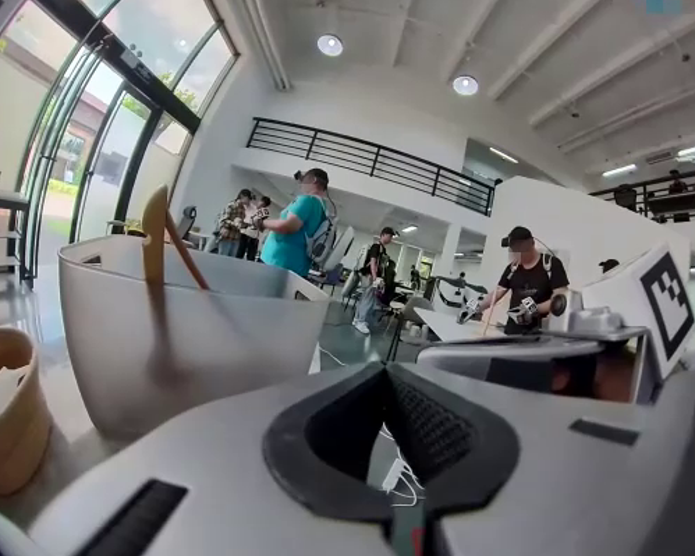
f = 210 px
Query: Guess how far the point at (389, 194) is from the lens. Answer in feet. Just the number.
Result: 14.6
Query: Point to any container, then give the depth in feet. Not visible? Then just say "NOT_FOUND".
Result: (199, 333), 0.7 feet
